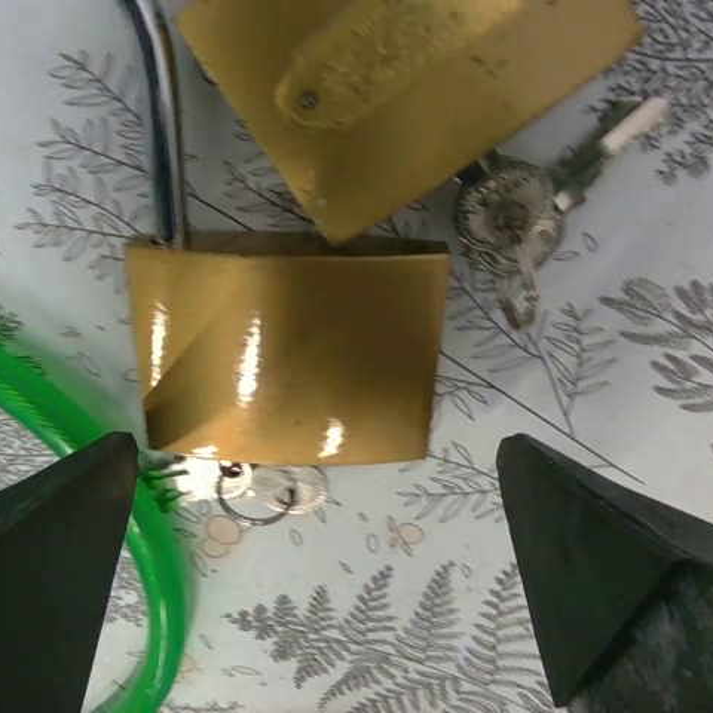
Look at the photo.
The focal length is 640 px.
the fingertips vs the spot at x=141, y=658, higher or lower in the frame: Higher.
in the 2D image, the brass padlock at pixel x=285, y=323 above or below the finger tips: Above.
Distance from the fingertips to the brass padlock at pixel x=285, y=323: 1.3 inches.
